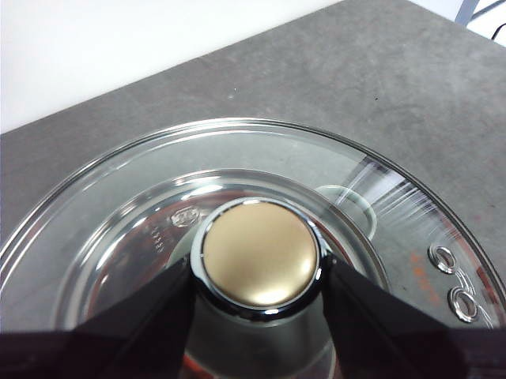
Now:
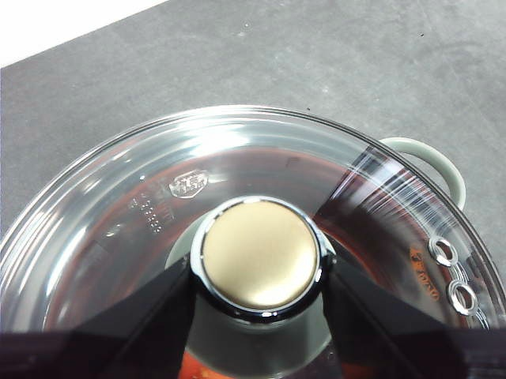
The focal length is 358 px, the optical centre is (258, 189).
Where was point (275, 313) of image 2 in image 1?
moved
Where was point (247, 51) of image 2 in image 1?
[234, 110]
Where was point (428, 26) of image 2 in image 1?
[382, 91]
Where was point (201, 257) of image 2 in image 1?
moved
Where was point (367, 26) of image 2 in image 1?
[332, 91]
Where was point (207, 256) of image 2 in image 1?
moved
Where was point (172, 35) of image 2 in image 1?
[175, 96]
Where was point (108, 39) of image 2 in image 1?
[123, 98]
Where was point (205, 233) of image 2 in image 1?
moved
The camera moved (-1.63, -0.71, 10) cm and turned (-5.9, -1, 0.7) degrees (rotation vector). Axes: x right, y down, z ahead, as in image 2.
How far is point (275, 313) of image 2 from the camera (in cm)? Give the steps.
In image 1: it moved, so can't triangulate
Depth by eye ≈ 10.2 cm
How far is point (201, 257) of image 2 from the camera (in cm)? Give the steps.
In image 1: it moved, so can't triangulate
Depth by eye ≈ 11.0 cm
